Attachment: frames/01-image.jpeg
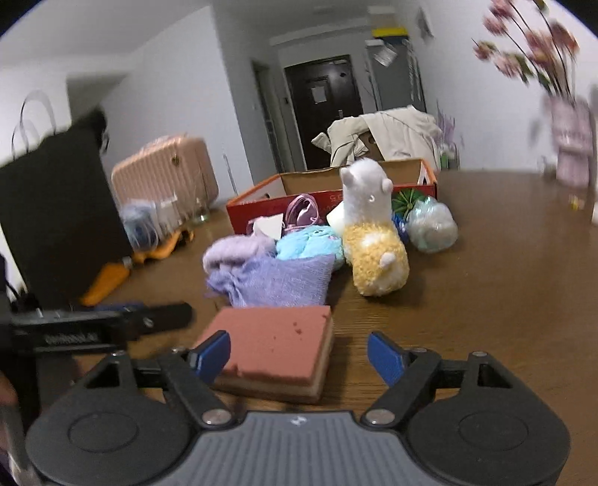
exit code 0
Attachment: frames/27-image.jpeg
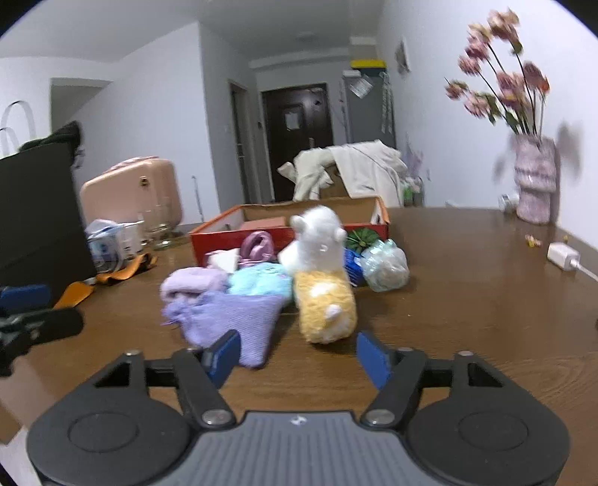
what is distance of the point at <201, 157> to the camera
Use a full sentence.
The camera sees the point at <201, 157> at a depth of 2686 millimeters.
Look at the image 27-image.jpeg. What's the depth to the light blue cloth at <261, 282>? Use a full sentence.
The light blue cloth at <261, 282> is at a depth of 335 millimeters.
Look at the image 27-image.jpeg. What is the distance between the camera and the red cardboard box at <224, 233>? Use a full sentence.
From the lens, the red cardboard box at <224, 233> is about 427 millimeters away.
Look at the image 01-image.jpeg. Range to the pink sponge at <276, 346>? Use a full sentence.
The depth of the pink sponge at <276, 346> is 183 millimeters.
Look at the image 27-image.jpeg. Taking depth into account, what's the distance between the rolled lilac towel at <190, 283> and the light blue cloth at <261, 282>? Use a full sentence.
The distance from the rolled lilac towel at <190, 283> to the light blue cloth at <261, 282> is 96 millimeters.
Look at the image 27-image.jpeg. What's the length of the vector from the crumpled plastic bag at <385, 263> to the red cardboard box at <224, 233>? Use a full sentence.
A straight line from the crumpled plastic bag at <385, 263> to the red cardboard box at <224, 233> would be 249 millimeters long.
